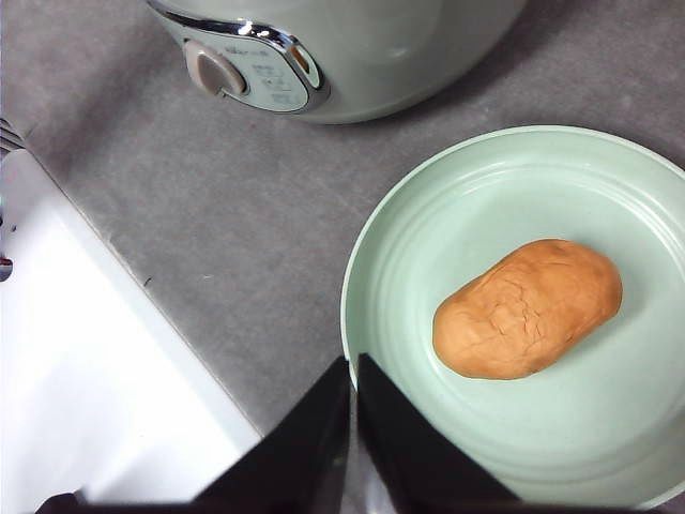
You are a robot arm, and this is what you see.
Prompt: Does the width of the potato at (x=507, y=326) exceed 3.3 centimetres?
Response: Yes.

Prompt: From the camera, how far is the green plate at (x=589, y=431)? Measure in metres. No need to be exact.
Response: Around 0.24 metres.

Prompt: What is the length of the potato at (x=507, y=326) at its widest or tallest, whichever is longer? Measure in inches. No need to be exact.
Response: Around 3 inches.

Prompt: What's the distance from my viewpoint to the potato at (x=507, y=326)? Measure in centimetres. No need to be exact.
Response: Around 22 centimetres.

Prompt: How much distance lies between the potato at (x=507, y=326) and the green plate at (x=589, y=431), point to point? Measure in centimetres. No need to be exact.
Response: Around 8 centimetres.

